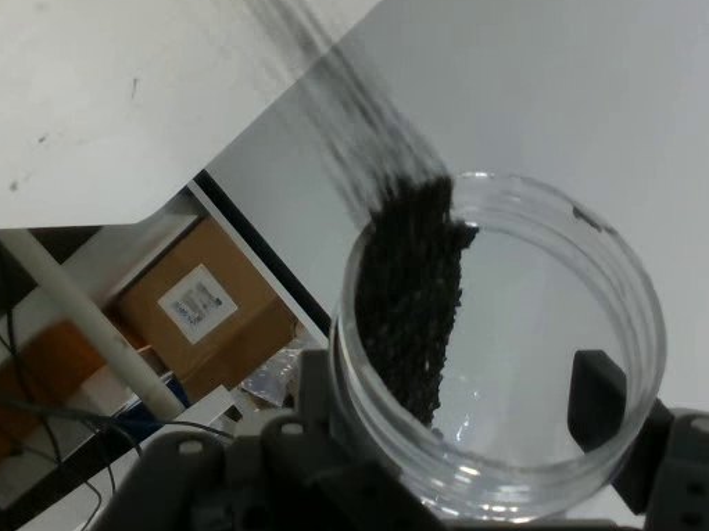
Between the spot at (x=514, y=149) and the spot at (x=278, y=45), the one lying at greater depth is the spot at (x=514, y=149).
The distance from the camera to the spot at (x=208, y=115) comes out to 70.3 centimeters.
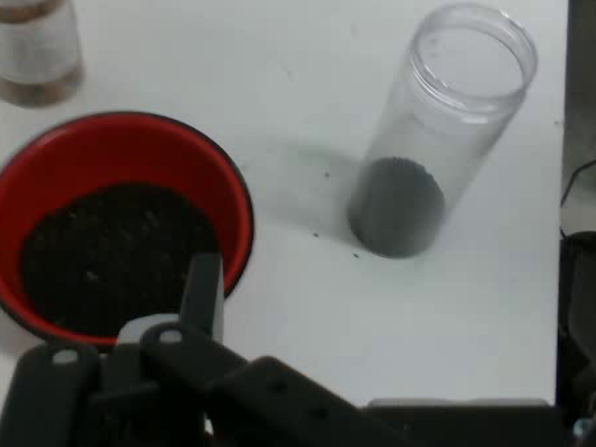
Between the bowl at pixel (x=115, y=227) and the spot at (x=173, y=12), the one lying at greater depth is the spot at (x=173, y=12).
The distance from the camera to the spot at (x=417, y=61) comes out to 38.9 centimeters.
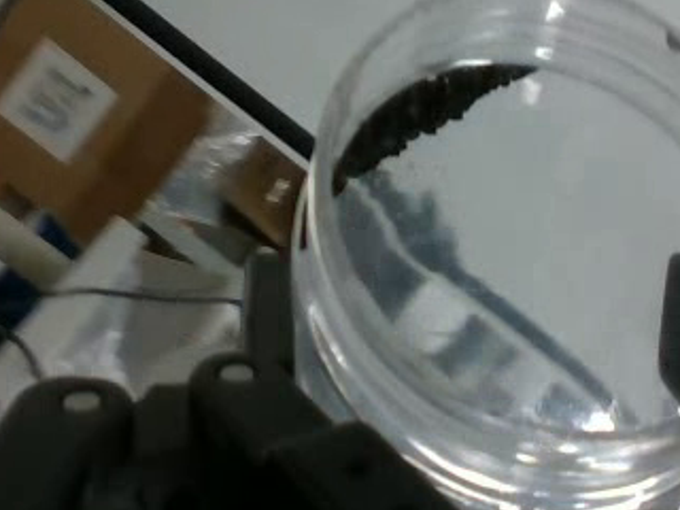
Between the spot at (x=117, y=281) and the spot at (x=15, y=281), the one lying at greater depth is the spot at (x=15, y=281).
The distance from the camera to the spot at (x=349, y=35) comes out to 115.7 centimeters.
